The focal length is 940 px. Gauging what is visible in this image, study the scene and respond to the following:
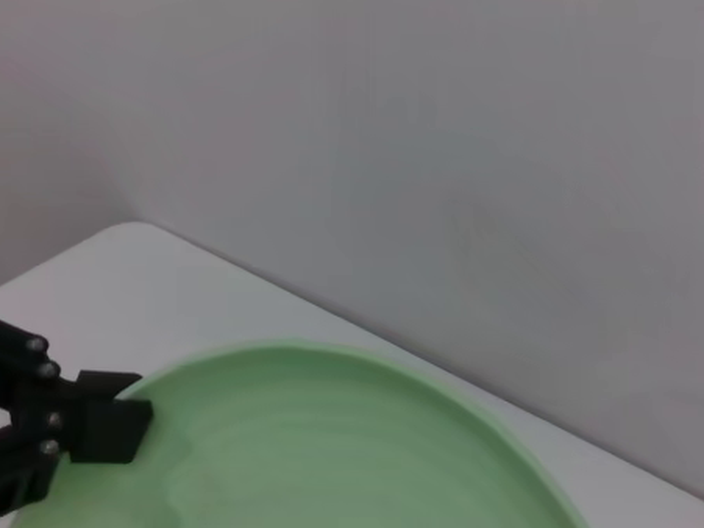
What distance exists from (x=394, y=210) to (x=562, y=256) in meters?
0.109

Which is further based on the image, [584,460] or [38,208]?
[38,208]

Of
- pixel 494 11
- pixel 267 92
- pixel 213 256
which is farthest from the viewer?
pixel 213 256

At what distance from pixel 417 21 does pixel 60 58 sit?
0.340 meters

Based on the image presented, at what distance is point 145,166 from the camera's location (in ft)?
2.296

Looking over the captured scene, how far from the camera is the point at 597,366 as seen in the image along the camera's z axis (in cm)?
49.4

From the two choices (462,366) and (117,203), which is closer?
(462,366)

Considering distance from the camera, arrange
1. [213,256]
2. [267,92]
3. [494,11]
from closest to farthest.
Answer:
[494,11] → [267,92] → [213,256]

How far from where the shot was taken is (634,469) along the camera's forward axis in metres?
0.528

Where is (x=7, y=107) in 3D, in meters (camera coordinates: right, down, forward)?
(-0.274, -0.125, 0.783)

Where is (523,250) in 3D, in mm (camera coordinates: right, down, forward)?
(87, -7, 477)

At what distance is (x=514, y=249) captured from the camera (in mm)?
480

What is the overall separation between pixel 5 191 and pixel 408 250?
1.675 ft

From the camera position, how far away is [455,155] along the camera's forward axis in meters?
0.466

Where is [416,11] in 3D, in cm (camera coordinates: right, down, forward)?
(2.9, -11.2, 42.4)

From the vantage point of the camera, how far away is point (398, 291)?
1.896 ft

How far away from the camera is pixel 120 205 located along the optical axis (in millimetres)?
776

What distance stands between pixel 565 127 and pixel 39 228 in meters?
0.636

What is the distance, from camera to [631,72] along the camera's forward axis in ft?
1.205

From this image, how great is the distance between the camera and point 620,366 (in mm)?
481

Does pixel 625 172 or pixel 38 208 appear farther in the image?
pixel 38 208

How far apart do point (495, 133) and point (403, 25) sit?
64 millimetres

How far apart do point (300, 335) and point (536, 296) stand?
0.639 feet
